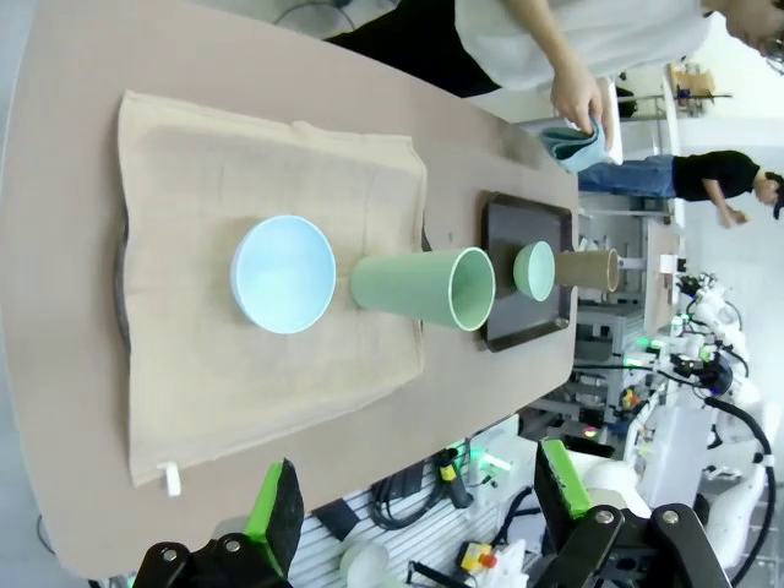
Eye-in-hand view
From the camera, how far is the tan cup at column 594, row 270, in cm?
Its depth is about 81.8 cm.
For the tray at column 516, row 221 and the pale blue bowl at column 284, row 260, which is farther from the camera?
The tray sits farther back.
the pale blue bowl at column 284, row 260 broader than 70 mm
yes
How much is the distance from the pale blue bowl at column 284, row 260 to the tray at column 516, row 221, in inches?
Best guess: 20.7 in.
